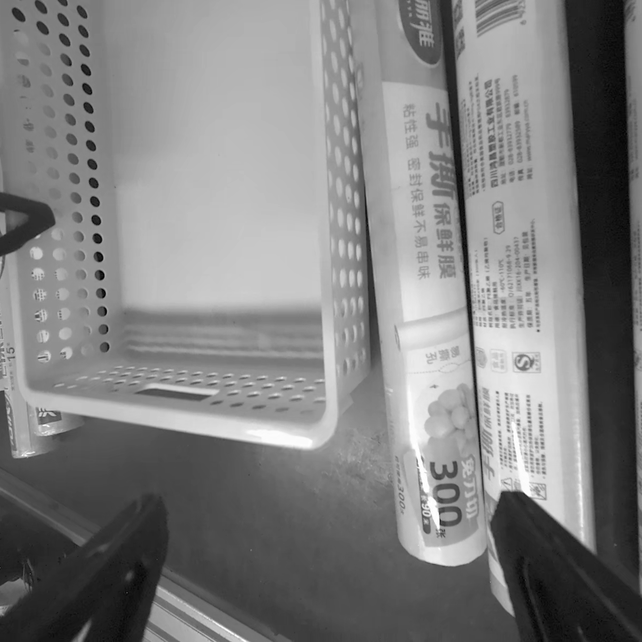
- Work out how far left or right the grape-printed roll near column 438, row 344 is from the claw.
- 2.1 inches to the right
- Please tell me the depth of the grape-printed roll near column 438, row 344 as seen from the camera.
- 7.2 inches
